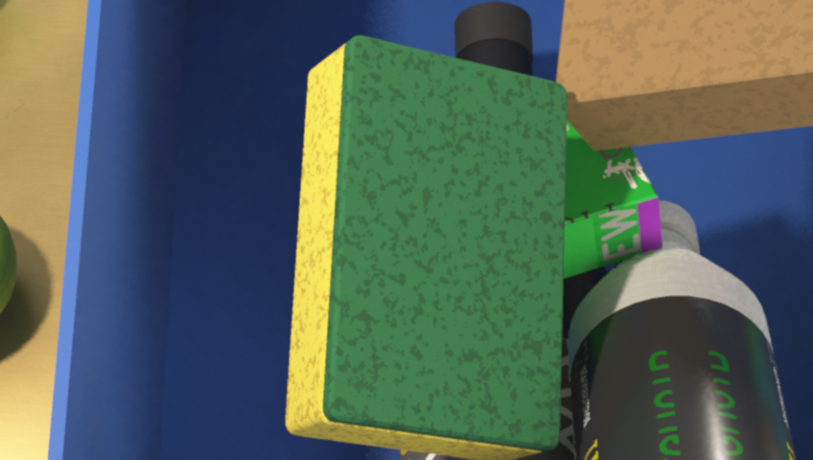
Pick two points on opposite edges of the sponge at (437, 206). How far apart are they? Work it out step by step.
Physical size ~ 11.8 cm
Edges: (421, 452), (447, 56)
Size in the image = sqrt((447 - 421)**2 + (452 - 56)**2) = 397 px
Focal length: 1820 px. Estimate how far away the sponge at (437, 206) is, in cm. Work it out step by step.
Depth = focal length * physical size / size in the image = 1820 * 11.8 / 397 = 54.1 cm
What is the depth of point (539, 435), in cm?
52.5
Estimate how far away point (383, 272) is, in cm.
51.4
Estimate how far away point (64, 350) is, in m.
0.500
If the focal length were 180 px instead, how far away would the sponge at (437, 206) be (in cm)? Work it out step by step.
Depth = focal length * physical size / size in the image = 180 * 11.8 / 397 = 5.4 cm
